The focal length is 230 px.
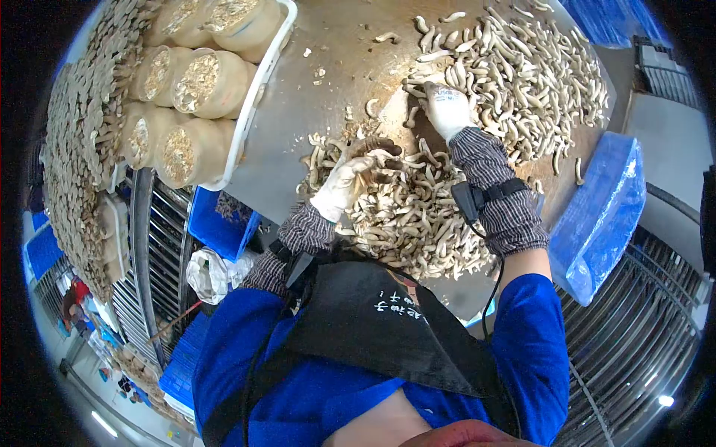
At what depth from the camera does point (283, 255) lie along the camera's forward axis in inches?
14.33

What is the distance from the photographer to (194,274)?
3.334 feet

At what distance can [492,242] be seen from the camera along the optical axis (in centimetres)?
33.1

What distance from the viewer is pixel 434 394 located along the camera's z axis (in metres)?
0.169

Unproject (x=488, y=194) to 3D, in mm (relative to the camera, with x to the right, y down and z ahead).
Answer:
(188, -46, 330)

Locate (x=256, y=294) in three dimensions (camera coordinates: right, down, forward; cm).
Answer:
(-17.6, 10.9, 30.8)

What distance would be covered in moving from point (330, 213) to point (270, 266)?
0.140m

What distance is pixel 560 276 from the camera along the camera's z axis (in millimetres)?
550

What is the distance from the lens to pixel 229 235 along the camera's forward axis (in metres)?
1.255

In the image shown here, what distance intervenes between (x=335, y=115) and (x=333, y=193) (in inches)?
7.77

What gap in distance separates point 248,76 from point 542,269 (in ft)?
1.942

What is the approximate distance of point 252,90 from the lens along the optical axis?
0.337 m

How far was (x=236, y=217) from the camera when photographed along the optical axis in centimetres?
129.3

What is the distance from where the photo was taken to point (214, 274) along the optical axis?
1.008 m

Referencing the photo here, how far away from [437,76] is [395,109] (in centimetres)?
13.0

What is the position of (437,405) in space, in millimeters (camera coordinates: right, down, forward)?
(64, 172, 158)
